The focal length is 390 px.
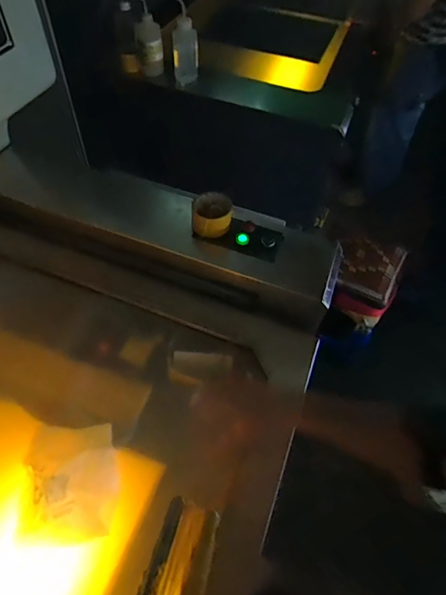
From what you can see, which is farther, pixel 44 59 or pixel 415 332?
pixel 415 332

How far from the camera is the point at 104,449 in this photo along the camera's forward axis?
0.775m

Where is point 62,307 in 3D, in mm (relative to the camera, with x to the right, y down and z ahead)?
(-387, 22, 937)

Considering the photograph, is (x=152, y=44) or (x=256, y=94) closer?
(x=152, y=44)

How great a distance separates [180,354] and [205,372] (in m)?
0.070

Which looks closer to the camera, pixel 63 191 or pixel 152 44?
pixel 152 44

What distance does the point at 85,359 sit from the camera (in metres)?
0.968

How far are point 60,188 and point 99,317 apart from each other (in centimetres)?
79.7

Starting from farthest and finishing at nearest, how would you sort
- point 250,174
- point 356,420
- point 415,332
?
point 415,332
point 250,174
point 356,420

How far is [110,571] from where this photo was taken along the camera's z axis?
708 millimetres

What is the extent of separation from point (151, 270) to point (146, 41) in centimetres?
68.2

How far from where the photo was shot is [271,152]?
1.305m

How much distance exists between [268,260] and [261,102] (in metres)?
1.157

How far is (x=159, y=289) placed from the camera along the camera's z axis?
35.06 inches

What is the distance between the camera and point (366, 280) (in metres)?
1.336

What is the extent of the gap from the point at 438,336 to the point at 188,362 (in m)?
1.150

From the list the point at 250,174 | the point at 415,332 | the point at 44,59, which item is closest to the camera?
the point at 44,59

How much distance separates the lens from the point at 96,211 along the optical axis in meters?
1.583

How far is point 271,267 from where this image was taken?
795mm

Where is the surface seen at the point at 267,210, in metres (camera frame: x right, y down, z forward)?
(0.171, -0.334, 1.483)

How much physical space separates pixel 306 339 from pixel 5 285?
690 millimetres

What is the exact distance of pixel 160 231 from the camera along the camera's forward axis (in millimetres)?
1709

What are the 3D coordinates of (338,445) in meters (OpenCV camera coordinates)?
(0.151, 0.193, 0.531)
